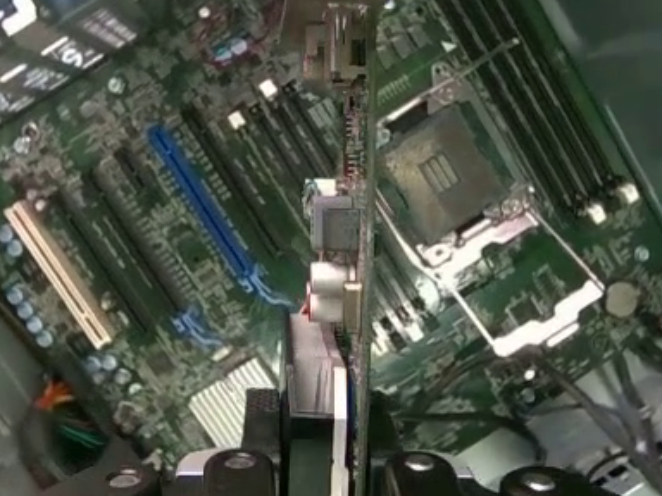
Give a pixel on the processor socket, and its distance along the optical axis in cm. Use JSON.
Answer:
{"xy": [449, 173], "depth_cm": 36.6}

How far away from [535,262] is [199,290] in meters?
0.18

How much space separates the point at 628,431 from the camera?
1.375 ft

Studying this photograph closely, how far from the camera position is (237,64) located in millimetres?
345

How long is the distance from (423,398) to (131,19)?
0.820 feet

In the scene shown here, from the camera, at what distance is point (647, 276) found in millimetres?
391

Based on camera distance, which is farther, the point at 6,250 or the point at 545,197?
the point at 545,197

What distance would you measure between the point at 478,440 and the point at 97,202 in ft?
0.82

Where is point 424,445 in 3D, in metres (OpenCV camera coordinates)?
(0.052, 0.110, 0.391)

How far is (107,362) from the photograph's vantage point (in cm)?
35.7

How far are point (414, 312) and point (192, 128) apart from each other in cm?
15.5

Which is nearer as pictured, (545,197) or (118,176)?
(118,176)

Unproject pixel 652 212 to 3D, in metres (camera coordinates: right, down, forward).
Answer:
(0.177, -0.020, 0.386)

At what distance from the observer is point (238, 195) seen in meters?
0.35

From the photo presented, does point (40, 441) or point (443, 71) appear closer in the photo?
point (40, 441)

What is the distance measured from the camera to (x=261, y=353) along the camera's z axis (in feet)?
1.22

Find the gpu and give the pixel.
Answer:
[338, 243]

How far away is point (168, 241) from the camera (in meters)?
0.36

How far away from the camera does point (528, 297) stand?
38.4cm
